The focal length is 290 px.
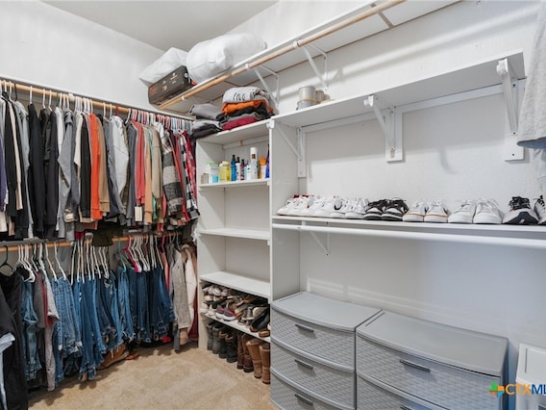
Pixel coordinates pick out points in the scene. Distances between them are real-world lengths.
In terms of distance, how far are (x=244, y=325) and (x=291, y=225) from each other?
88 cm

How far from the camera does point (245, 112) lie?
2027 mm

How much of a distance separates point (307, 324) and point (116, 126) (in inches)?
71.1

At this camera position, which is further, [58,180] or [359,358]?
[58,180]

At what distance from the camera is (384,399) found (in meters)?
1.34

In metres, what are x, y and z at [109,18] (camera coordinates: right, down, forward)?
(-1.32, -1.50, 2.30)

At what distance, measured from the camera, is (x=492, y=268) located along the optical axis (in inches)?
54.6

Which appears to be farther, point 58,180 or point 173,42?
point 173,42

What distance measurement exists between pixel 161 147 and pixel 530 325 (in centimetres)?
238

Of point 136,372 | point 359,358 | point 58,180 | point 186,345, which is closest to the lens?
point 359,358

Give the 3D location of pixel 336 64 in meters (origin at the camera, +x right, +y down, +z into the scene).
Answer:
(0.41, -0.90, 1.90)

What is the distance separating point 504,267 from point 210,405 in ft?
5.72

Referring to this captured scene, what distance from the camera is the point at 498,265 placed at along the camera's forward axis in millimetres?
1374

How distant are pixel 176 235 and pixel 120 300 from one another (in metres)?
0.67

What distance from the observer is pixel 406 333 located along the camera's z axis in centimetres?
140

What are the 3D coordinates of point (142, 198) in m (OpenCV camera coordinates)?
(-0.93, -0.04, 2.05)

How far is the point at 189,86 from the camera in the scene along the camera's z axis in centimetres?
237

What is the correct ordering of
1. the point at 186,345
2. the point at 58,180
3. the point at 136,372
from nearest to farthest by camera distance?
the point at 58,180, the point at 136,372, the point at 186,345

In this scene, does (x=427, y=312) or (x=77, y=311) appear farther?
(x=77, y=311)

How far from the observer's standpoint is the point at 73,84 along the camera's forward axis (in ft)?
7.41

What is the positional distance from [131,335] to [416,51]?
2.63m

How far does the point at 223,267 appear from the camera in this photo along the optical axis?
2.61 metres

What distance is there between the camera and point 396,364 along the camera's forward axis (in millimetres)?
1304
